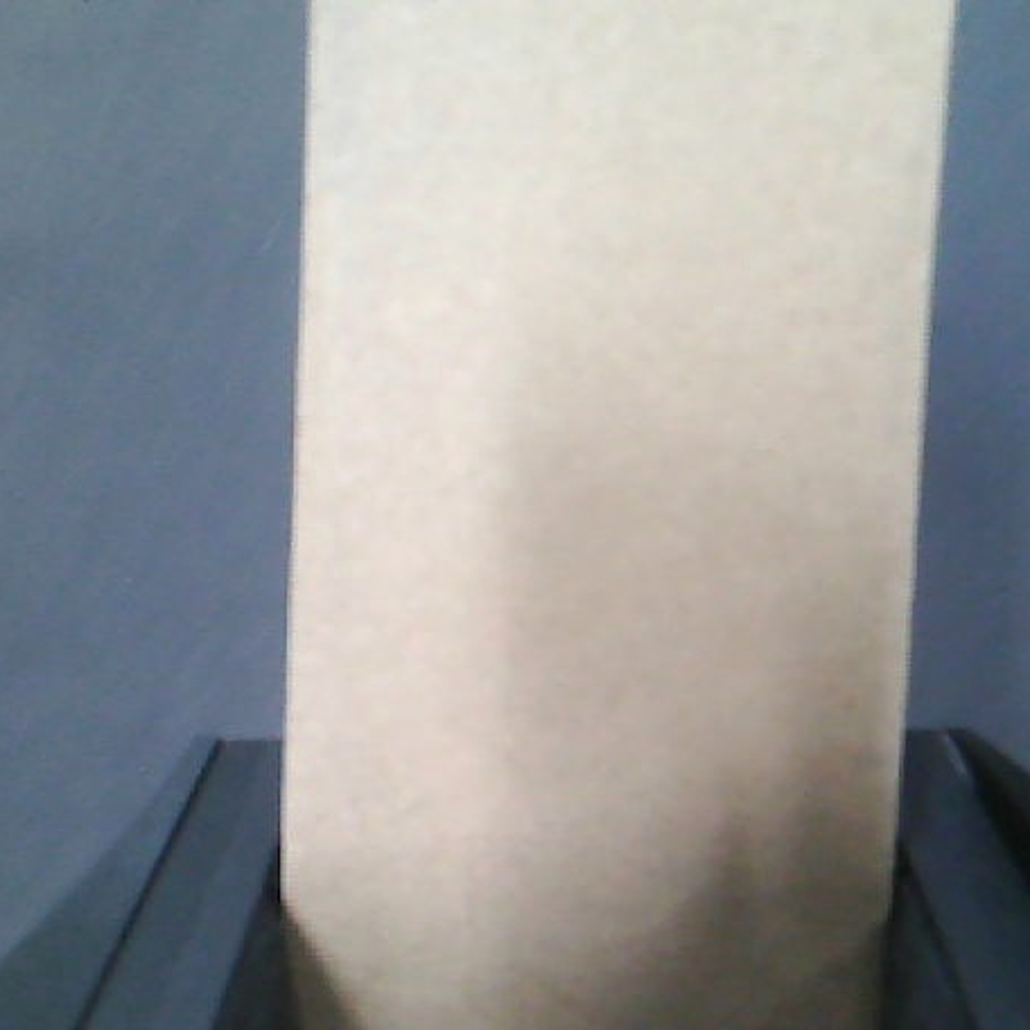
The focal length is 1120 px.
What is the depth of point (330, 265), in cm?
8.7
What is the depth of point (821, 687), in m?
0.088
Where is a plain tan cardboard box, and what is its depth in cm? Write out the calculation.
Position in the image: (617, 236)
Edge pixels: (296, 528), (912, 551)
Span in pixels = √((912 - 296)² + (551 - 528)²) = 616 px
Physical span ≈ 4.9 cm
Depth = focal length × physical span / span in pixels = 1120 × 4.9 / 616 = 8.9 cm
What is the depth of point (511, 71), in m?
0.086
